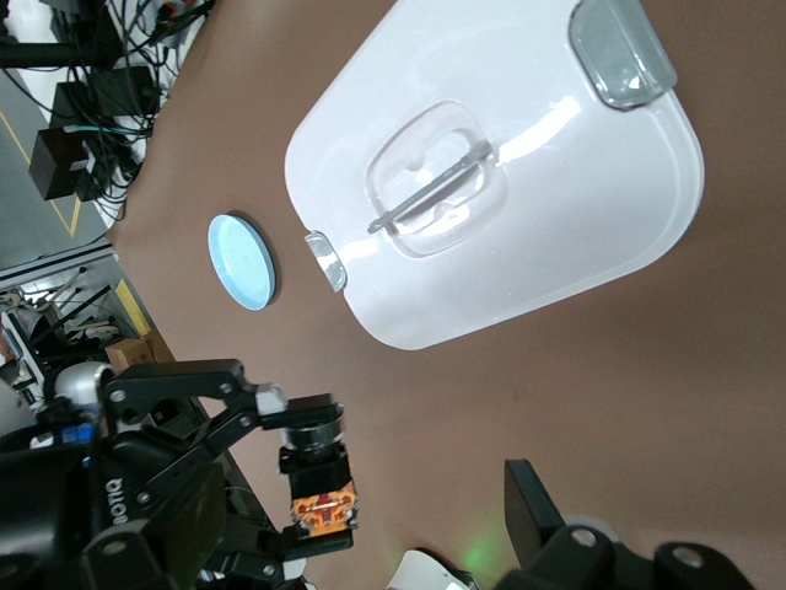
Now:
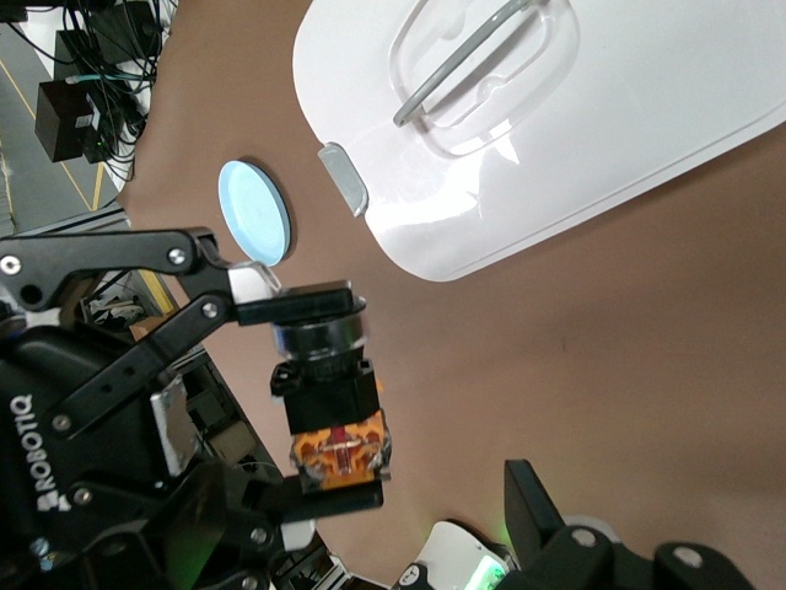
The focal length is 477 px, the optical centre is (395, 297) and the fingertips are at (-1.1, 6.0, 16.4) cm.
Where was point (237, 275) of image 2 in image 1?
[261, 397]
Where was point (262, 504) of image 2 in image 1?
[269, 547]
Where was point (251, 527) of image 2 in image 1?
[263, 564]
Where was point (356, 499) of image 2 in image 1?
[335, 542]
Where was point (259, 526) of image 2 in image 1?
[269, 563]
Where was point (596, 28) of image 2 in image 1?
[519, 184]
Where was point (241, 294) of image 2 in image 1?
[263, 409]
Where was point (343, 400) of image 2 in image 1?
[327, 476]
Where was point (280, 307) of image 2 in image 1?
[289, 418]
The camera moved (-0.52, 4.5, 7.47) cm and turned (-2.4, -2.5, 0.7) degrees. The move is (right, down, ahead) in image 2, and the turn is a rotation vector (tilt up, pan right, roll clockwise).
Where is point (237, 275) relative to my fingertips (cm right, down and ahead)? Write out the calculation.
Match in image 1: (261, 397)
Lens distortion: small
Corrected for the turn = (261, 397) rotated by (2.4, 2.5, -0.7) degrees = (285, 377)
Shift in y = 377 - 275 = 102 px
Pixels from centre = 377 - 297 = 80 px
Depth = (focal length * move down - pixels from centre * move ahead) / shift = (477 * 4.5 - 80 * 7.47) / 102 = (2146.5 - 597.6) / 102 = 1548.9 / 102 = 15.2 cm
Right of the camera = (x - centre x) * depth / focal length = (237 - 395) * 15.2 / 477 = -5.0 cm
Down from the camera = (y - centre y) * depth / focal length = (275 - 297) * 15.2 / 477 = -0.7 cm
From the fingertips = (right, down, depth) - fingertips = (-5.0, -0.7, 15.2) - (-1.1, 6.0, 16.4) = (-3.9, -6.7, -1.2) cm
Between the fingers? no
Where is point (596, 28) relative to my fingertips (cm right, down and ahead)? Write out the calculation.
Match in image 1: (519, 184)
Lens distortion: small
Corrected for the turn = (519, 184) rotated by (2.4, 2.5, -0.7) degrees = (541, 159)
Shift in y = 159 - 28 = 131 px
Pixels from centre = 159 - 297 = -138 px
Depth = (focal length * move down - pixels from centre * move ahead) / shift = (477 * 4.5 - (-138) * 7.47) / 131 = (2146.5 - (-1030.86)) / 131 = 3177.36 / 131 = 24.3 cm
Right of the camera = (x - centre x) * depth / focal length = (596 - 395) * 24.3 / 477 = 10.2 cm
Down from the camera = (y - centre y) * depth / focal length = (28 - 297) * 24.3 / 477 = -13.7 cm
From the fingertips = (right, down, depth) - fingertips = (10.2, -13.7, 24.3) - (-1.1, 6.0, 16.4) = (11.3, -19.7, 7.9) cm
Between the fingers? no
